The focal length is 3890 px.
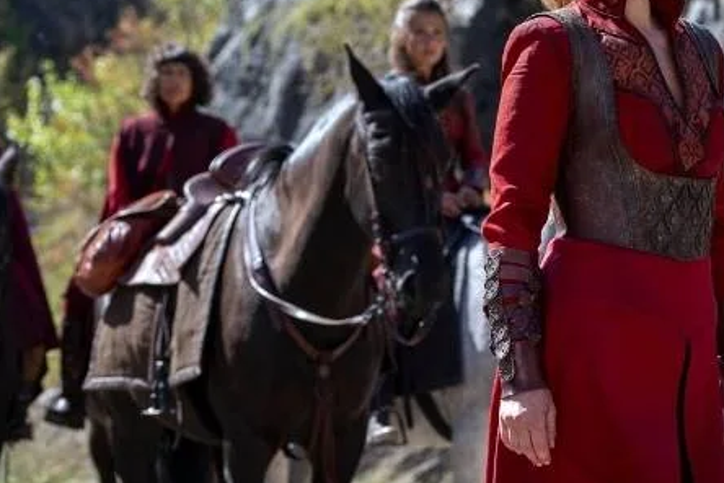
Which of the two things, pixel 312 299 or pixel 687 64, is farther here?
pixel 312 299

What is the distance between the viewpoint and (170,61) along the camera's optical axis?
1839 cm

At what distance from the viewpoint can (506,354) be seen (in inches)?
304

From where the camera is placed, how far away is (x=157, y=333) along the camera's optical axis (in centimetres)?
1528

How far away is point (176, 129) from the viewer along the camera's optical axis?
18696mm

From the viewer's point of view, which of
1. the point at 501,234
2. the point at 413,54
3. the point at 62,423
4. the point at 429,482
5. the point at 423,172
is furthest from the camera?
the point at 429,482

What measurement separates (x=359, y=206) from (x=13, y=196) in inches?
217

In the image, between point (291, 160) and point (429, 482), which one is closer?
point (291, 160)

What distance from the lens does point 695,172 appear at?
26.4ft

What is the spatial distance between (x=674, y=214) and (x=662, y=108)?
219mm

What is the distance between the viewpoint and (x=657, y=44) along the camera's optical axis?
8.21 m

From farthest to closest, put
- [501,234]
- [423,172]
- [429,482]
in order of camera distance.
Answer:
[429,482]
[423,172]
[501,234]

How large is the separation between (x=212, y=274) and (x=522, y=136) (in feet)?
22.8

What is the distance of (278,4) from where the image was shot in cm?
4984

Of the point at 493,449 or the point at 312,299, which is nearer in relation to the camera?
the point at 493,449

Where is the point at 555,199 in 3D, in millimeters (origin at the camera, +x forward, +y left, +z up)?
(8172, -406, 87)

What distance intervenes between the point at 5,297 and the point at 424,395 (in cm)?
349

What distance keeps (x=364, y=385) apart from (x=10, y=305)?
16.8ft

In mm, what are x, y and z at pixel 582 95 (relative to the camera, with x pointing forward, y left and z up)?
(7903, -449, 296)

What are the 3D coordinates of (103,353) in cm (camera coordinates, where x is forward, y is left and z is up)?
(1641, 109, -47)

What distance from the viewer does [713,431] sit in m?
8.01

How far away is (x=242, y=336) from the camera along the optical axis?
14086 mm

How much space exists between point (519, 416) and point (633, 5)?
1.05 m
